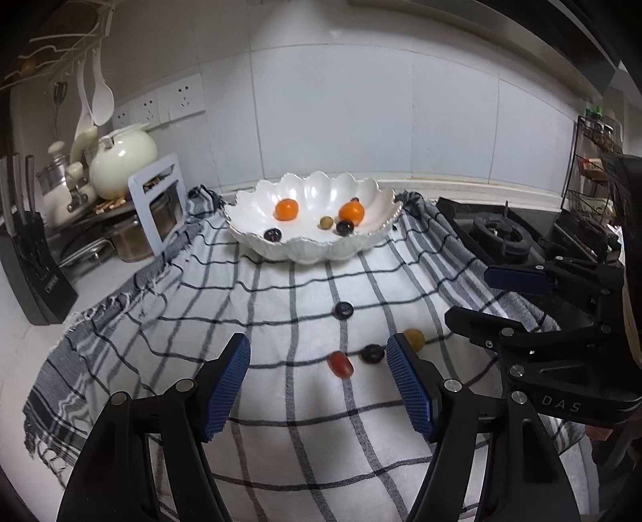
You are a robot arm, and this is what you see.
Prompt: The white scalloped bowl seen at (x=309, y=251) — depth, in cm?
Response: It's 29.6 cm away.

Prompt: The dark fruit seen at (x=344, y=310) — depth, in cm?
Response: It's 27.0 cm away.

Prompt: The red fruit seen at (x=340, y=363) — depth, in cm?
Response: It's 21.7 cm away.

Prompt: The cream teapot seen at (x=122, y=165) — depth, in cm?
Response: It's 30.7 cm away.

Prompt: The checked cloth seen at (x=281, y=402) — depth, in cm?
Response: It's 19.9 cm away.

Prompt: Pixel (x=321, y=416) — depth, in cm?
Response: It's 18.8 cm away.

